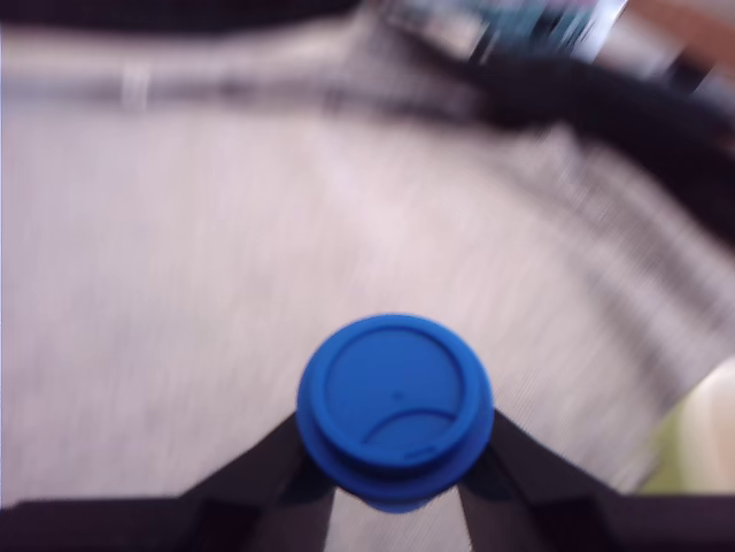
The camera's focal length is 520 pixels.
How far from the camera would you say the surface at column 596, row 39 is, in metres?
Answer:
0.463 metres from the camera.
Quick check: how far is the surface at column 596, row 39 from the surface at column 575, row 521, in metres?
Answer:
That's roughly 0.499 metres.
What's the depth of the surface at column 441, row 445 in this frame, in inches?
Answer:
Somewhere near 3.0 inches.
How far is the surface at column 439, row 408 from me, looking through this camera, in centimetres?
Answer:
The depth is 8.1 centimetres.
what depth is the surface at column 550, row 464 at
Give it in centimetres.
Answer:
Close to 8.7 centimetres.
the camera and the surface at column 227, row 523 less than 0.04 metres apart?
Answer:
Nope
